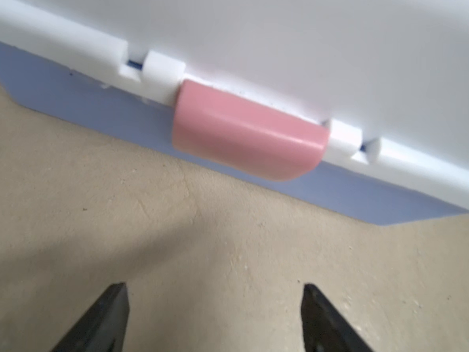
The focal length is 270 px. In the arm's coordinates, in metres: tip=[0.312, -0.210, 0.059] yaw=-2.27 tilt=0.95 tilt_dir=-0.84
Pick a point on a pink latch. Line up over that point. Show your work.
Pink latch: at (248, 136)
Where the gripper would land: (192, 298)
Gap right in the image ≈ 0.004 m
Gap up in the image ≈ 0.041 m
Image right, in the arm's axes = (cos(yaw), sin(yaw)) = (cos(-2.27), sin(-2.27)) = (-0.644, -0.765)
Image up, in the arm's axes = (-sin(yaw), cos(yaw)) = (0.765, -0.644)
Move = gap right × image right + gap up × image up = 0.004 × (-0.644, -0.765) + 0.041 × (0.765, -0.644) = (0.029, -0.029) m
Target = tip + move = (0.312, -0.210) + (0.029, -0.029) = (0.341, -0.239) m
Distance to move = √(0.029² + (-0.029)²) = 0.041 m
Lined up before moving (within 0.02 m)? 0.041 ≥ 0.02, so no
